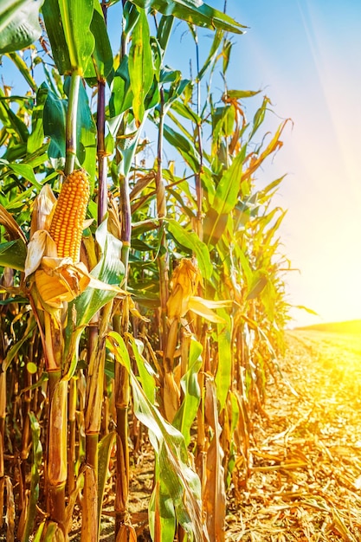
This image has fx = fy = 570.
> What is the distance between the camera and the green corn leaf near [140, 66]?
around 108.8 cm
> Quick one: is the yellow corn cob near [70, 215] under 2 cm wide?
nope
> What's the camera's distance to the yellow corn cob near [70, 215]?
around 87.7 cm
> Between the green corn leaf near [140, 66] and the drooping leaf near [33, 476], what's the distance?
around 92.8 cm
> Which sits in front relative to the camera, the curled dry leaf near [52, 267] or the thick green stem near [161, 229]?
the curled dry leaf
